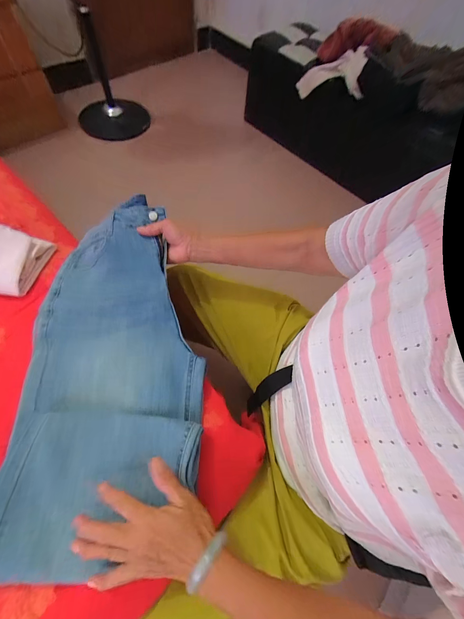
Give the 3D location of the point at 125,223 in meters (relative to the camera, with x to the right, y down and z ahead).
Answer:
(-0.208, -0.168, 0.489)

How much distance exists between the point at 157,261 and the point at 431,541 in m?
0.475

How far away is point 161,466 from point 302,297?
0.593 m

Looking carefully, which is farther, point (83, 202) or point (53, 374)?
point (83, 202)

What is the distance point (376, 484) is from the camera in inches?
8.01

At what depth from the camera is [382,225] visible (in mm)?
278

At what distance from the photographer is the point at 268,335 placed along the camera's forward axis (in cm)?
53.2

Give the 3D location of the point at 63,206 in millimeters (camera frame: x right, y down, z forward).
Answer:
(-1086, -665, 1619)

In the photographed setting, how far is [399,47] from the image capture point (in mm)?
1031

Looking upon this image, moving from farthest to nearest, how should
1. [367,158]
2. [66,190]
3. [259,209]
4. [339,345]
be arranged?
[259,209]
[66,190]
[367,158]
[339,345]

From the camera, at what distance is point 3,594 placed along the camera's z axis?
30.7cm

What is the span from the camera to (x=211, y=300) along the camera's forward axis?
0.539m

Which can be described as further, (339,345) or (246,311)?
(246,311)

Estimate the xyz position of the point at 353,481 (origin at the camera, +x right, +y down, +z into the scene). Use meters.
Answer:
(0.105, 0.149, 0.219)

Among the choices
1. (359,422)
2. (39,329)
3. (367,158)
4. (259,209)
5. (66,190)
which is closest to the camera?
(359,422)

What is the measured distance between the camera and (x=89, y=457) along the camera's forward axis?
0.361m

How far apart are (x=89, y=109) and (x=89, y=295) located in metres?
1.609

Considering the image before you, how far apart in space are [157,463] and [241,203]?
5.760 feet

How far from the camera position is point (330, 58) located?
108.3 cm

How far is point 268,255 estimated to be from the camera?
18.52 inches

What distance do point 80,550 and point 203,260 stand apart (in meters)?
0.450

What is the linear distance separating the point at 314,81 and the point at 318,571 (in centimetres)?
166.3
